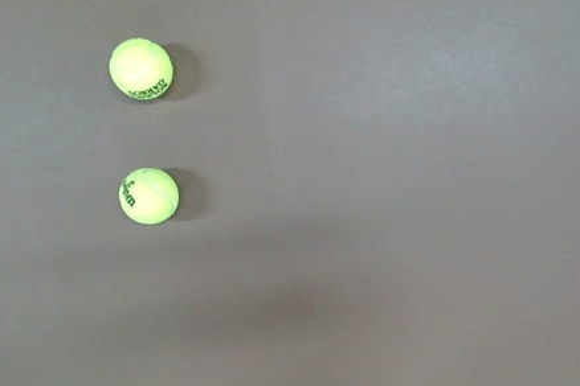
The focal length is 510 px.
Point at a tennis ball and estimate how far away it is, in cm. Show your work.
Location: (139, 66)
Edge pixels: (128, 94), (154, 43)
Size in pixels = √((154 - 128)² + (94 - 43)²) = 57 px
Actual size ≈ 6.4 cm
Distance = focal length × actual size / size in pixels = 510 × 6.4 / 57 = 57.3 cm
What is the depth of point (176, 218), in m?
0.66
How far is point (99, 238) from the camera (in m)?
0.66
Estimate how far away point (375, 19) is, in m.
0.61
